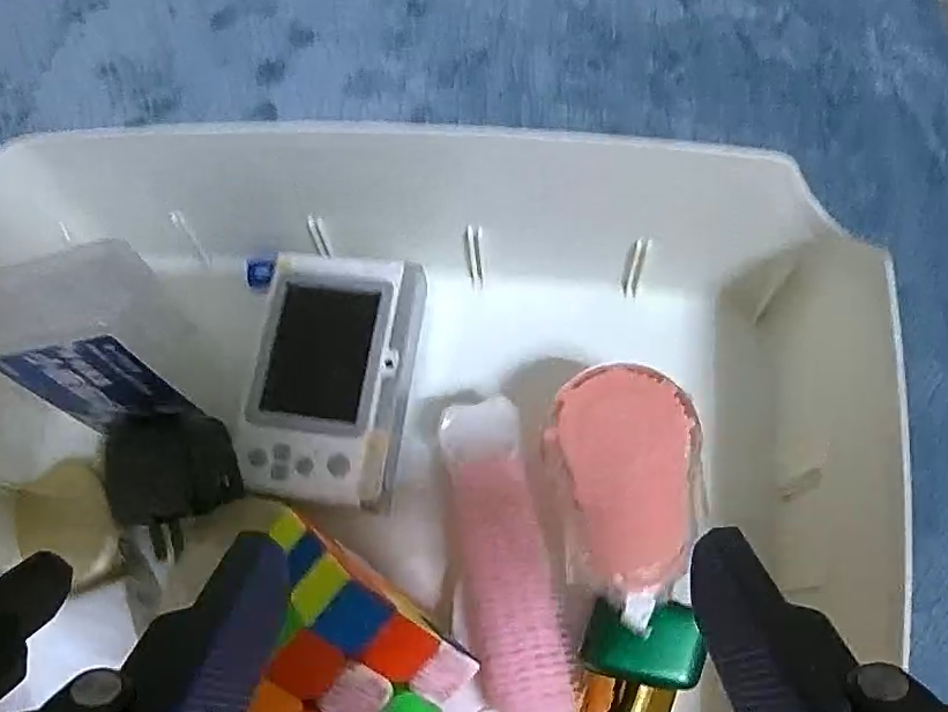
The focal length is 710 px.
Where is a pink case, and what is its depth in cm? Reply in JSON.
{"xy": [627, 475], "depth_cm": 19.4}
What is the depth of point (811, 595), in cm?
19.2
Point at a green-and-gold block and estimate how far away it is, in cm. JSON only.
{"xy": [639, 666], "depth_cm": 18.2}
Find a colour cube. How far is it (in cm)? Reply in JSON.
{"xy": [356, 672], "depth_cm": 16.4}
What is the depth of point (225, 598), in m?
0.09
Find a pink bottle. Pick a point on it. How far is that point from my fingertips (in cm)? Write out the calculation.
Where the fingertips would meet: at (499, 550), depth ≈ 12.9 cm
Pink bottle: at (500, 556), depth ≈ 19.5 cm
Forward = object depth - fingertip depth = 19.5 - 12.9 = 6.6 cm
Right of the fingertips ≈ 0.1 cm
Down from the fingertips ≈ 2.0 cm
Total distance = √(forward² + right² + down²) = √(6.6² + 0.1² + 2.0²) = 6.9 cm
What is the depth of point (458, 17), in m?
0.32
